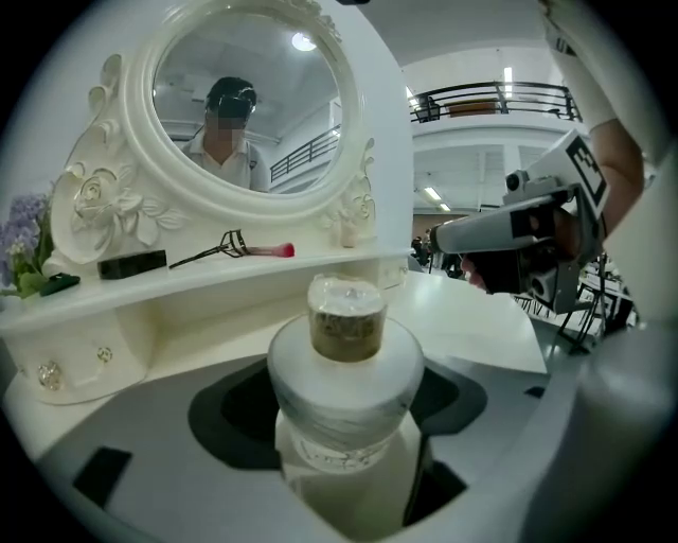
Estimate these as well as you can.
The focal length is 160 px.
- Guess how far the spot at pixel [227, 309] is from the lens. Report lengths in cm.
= 20.6
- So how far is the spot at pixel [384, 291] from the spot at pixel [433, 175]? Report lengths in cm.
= 408.6
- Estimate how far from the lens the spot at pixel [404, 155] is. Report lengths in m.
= 0.639
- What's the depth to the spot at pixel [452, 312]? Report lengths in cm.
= 24.1
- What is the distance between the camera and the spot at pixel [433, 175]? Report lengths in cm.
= 304.1
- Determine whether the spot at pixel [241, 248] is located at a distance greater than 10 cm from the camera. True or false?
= True.
